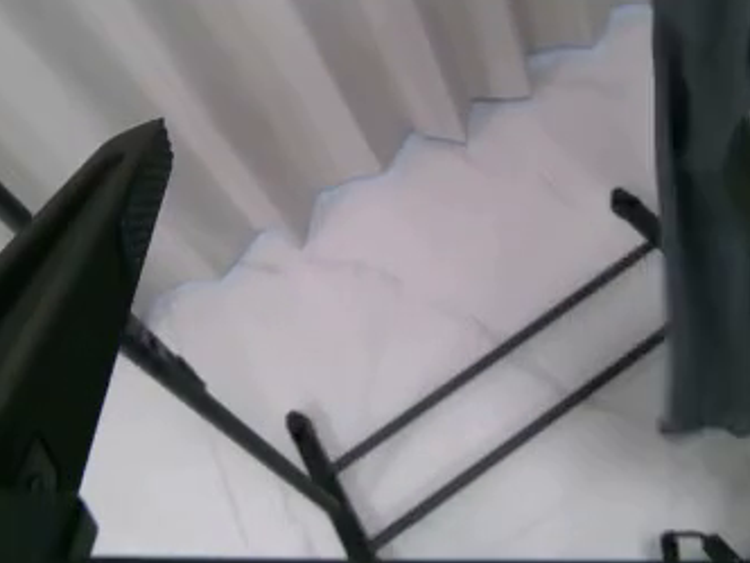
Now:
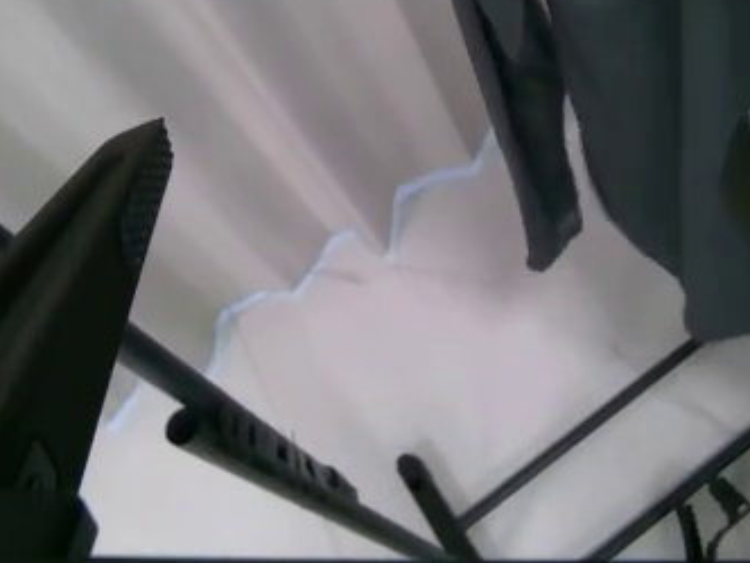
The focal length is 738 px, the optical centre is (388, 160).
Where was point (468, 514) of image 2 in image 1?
[342, 459]
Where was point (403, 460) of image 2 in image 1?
[291, 416]
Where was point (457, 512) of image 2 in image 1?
[332, 458]
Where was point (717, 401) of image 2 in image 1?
[559, 366]
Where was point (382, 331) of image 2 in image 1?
[293, 311]
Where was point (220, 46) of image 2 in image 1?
[150, 52]
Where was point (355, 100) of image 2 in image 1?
[275, 109]
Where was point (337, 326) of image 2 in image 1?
[255, 308]
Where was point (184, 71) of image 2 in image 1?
[120, 72]
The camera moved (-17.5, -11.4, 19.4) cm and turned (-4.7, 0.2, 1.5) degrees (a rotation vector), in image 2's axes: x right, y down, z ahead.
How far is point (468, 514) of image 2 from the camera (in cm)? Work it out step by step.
Match in image 1: (342, 459)
Lens distortion: small
With the camera's turn undone = (342, 459) rotated by (4.7, -0.2, -1.5) degrees = (348, 392)
Shift in y = 392 - 514 = -122 px
Pixels from centre = 392 - 160 = 232 px
Depth = (focal length × move down - pixels from centre × move ahead) / shift = (738 × (-11.4) - 232 × 19.4) / (-122) = (-8413.2 - 4500.8) / (-122) = -12914 / (-122) = 105.9 cm
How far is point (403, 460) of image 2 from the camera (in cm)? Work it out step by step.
Match in image 1: (291, 416)
Lens distortion: small
With the camera's turn undone = (291, 416) rotated by (4.7, -0.2, -1.5) degrees = (297, 352)
Shift in y = 352 - 460 = -108 px
Pixels from centre = 352 - 160 = 192 px
Depth = (focal length × move down - pixels from centre × move ahead) / shift = (738 × (-11.4) - 192 × 19.4) / (-108) = (-8413.2 - 3724.8) / (-108) = -12138 / (-108) = 112.4 cm
